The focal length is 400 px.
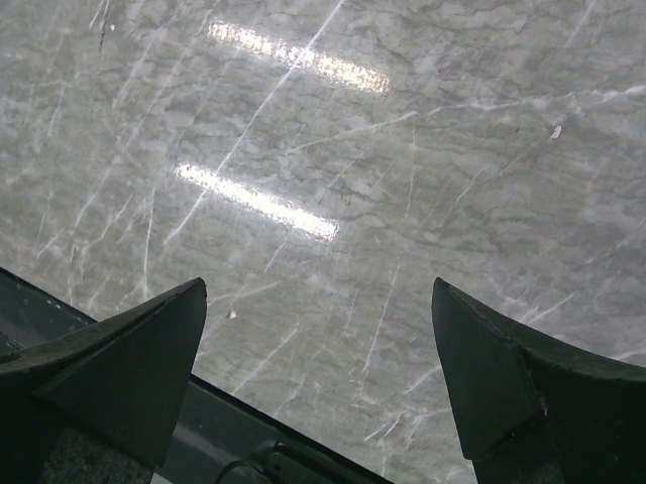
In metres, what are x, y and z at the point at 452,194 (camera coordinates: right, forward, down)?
(0.079, 0.256, -0.030)

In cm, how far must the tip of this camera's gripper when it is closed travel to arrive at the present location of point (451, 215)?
14.2

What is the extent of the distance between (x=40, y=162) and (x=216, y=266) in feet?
0.649

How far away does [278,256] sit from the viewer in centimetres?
30.2

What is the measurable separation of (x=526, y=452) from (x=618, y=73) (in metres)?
0.229

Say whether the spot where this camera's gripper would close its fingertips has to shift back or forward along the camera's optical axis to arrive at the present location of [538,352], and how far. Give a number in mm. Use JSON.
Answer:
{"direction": "back", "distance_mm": 68}

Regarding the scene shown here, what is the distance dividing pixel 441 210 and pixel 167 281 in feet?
0.767

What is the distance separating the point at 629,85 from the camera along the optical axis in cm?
21.7

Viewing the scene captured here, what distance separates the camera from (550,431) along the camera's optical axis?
2.67 inches

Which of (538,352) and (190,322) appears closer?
(538,352)

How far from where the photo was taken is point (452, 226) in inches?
10.23

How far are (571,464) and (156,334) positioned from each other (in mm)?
99

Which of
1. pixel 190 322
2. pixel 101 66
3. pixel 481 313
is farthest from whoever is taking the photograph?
pixel 101 66

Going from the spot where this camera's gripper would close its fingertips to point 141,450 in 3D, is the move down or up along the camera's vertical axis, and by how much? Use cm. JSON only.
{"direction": "down", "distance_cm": 3.5}

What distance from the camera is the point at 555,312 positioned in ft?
0.822

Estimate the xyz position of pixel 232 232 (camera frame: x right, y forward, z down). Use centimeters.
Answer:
(-7.7, 31.0, -0.6)

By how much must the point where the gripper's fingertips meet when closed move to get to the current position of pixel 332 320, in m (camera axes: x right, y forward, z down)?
(0.007, 0.149, 0.042)

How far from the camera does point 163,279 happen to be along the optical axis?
13.37 inches

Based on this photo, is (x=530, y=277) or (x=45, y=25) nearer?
(x=530, y=277)

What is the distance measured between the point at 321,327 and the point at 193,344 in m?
0.173

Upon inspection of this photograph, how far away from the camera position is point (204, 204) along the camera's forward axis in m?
0.313

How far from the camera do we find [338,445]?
31.8cm

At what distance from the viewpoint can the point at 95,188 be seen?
1.126 feet

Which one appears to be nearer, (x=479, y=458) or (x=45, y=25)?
(x=479, y=458)

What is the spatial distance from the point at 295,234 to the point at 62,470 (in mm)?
226

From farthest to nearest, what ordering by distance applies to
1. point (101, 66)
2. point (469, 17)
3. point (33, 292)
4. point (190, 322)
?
point (33, 292), point (101, 66), point (469, 17), point (190, 322)

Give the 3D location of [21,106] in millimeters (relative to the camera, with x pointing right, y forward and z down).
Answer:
(-276, 351, -120)
